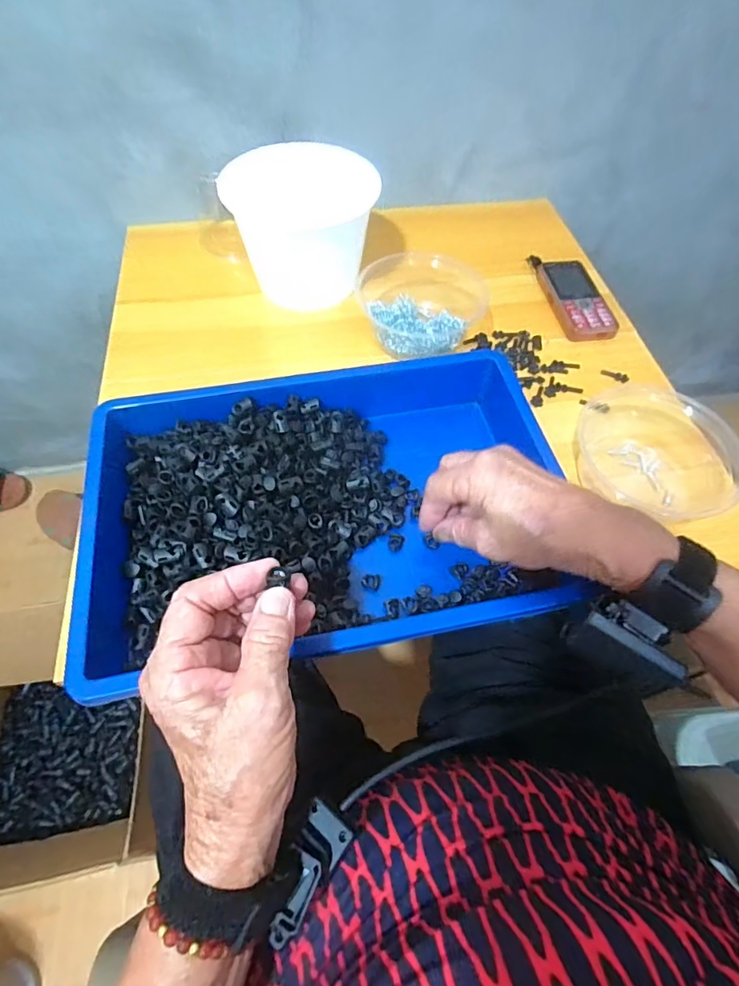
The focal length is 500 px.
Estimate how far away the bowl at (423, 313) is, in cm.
54.0
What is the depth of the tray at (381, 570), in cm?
42.8
